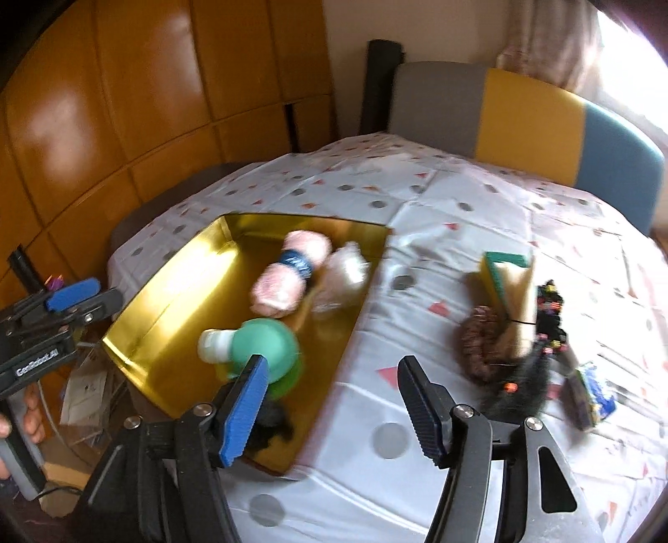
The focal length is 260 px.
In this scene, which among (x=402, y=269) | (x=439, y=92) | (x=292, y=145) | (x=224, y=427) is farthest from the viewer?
(x=292, y=145)

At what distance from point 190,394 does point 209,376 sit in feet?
0.097

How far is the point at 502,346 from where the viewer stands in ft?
0.646

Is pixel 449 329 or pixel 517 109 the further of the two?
pixel 517 109

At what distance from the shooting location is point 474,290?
0.279 metres

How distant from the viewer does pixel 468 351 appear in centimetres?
21.9

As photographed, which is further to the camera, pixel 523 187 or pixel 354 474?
pixel 523 187

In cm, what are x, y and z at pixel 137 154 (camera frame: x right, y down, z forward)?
(-68.7, -48.6, 61.3)

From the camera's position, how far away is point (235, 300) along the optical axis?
306mm

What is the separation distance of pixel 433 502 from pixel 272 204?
520mm

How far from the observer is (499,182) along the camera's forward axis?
1.582 ft

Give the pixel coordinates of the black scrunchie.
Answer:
[272,425]

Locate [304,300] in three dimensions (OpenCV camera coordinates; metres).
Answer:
(-0.032, 0.009, 0.291)

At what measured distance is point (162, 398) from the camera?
0.215 metres

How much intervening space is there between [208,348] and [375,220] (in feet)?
1.001

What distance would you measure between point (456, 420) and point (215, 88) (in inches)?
46.22

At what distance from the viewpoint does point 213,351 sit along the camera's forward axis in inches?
8.56

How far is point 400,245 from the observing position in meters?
0.347
